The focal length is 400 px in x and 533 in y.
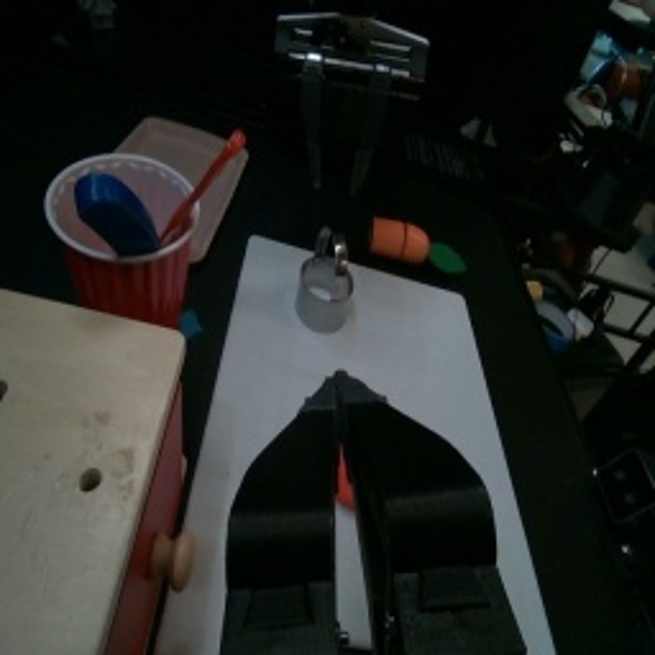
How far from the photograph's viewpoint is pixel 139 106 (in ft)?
1.786

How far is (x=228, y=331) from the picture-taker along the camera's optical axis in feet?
1.198

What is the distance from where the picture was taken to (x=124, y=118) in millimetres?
517

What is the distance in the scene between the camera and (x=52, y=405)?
0.175 meters

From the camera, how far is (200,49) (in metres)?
0.647

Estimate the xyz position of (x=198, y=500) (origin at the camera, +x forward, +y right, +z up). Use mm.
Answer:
(275, -91, -87)

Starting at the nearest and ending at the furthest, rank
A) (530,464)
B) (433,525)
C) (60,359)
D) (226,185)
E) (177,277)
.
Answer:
1. (433,525)
2. (60,359)
3. (177,277)
4. (530,464)
5. (226,185)

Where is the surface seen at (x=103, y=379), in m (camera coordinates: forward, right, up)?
(0.188, -0.107, -0.017)

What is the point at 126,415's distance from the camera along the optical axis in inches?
7.16

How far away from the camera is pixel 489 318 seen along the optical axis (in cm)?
48.0

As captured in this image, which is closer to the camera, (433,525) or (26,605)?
(433,525)

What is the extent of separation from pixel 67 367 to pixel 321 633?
6.86 inches

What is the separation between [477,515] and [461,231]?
552 millimetres

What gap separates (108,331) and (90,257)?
56 mm

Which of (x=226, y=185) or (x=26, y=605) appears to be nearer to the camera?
(x=26, y=605)

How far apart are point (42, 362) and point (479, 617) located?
20.1 centimetres

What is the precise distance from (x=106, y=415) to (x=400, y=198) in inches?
19.29

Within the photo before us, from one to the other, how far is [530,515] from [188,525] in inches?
10.89

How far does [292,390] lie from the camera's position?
0.348 meters

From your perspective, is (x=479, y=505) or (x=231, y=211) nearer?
(x=479, y=505)

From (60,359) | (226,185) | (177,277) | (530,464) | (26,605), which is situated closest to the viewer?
(26,605)

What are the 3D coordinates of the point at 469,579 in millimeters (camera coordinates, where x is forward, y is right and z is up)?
(70, 25, -33)

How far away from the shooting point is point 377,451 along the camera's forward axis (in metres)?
0.091
